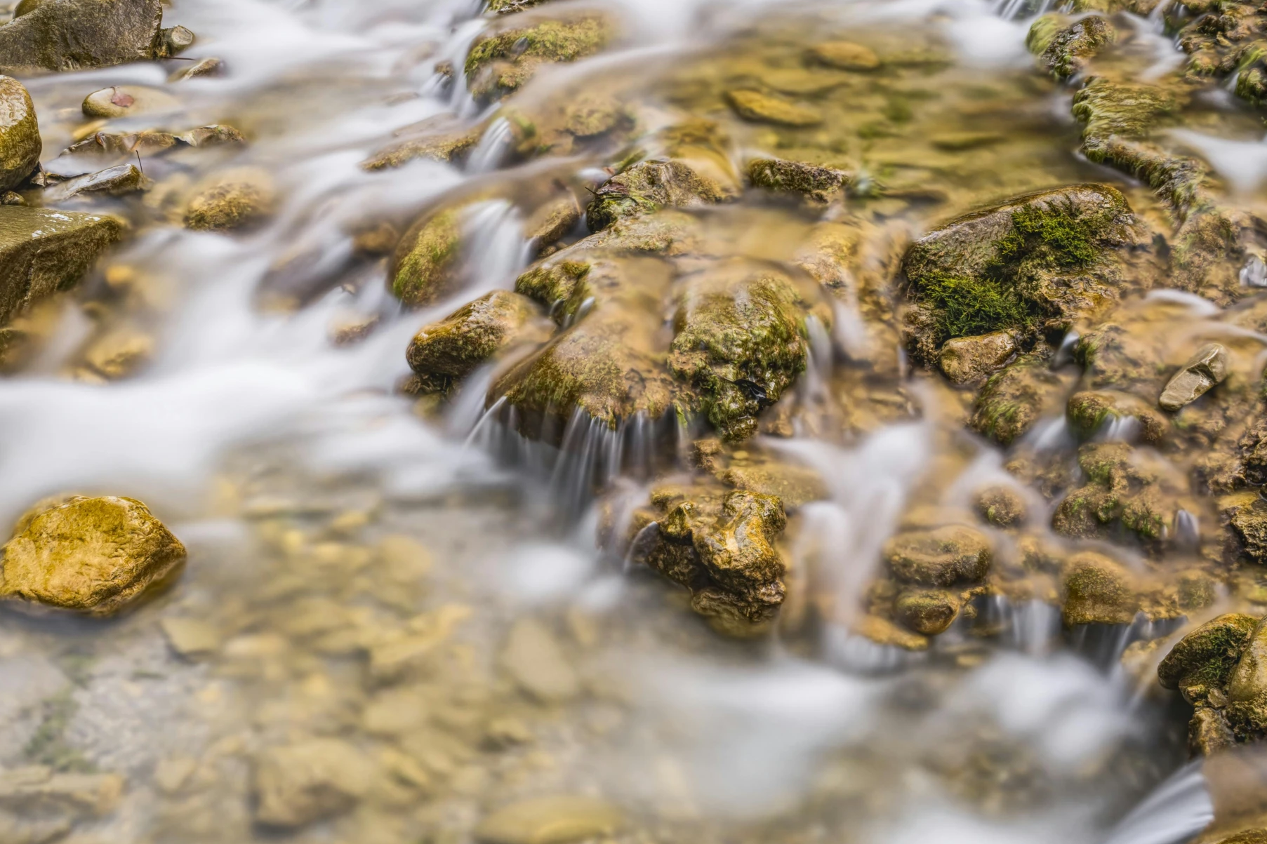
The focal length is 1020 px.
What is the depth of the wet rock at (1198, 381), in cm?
417.2
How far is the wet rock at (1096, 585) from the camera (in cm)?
379.5
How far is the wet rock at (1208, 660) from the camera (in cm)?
336.1
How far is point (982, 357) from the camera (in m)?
4.766
